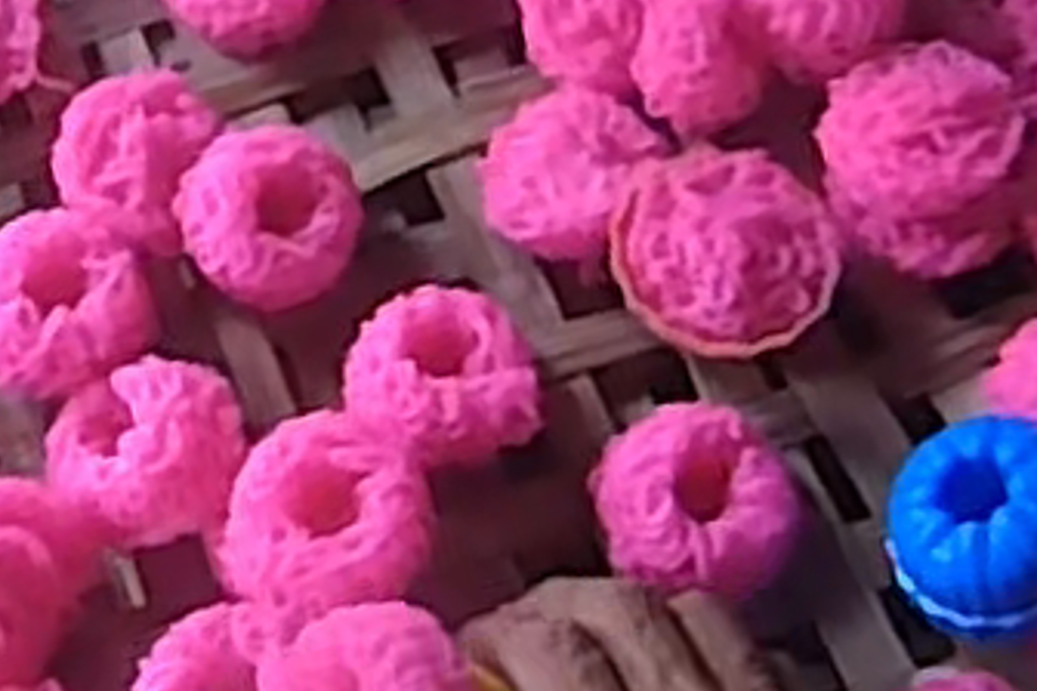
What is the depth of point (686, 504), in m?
0.53
